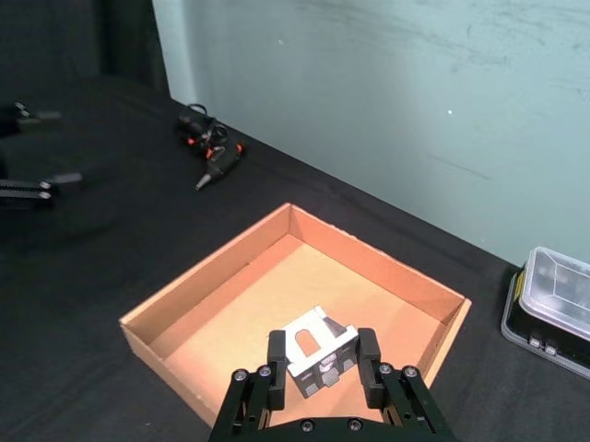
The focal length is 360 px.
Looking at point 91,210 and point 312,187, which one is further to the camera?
point 312,187

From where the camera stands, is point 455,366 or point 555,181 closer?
point 455,366

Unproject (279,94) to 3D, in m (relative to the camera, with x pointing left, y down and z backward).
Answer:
(0.035, -0.305, -0.867)

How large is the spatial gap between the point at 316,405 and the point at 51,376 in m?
0.198

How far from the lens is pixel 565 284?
319 mm

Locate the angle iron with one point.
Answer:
(318,350)

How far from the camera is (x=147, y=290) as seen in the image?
33.5 cm

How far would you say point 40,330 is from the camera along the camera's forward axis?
29.4 centimetres

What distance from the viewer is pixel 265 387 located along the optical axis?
130mm

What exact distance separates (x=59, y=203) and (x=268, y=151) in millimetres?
281

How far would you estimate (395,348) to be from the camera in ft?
1.019

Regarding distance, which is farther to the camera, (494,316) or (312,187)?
(312,187)

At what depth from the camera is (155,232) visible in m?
0.394

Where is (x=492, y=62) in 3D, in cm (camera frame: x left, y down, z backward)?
(-30.6, -24.7, -55.5)

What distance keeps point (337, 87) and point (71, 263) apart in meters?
0.602

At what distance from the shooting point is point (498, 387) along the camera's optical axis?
294mm

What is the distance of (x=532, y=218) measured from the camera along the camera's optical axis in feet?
2.050

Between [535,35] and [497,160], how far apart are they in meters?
0.193
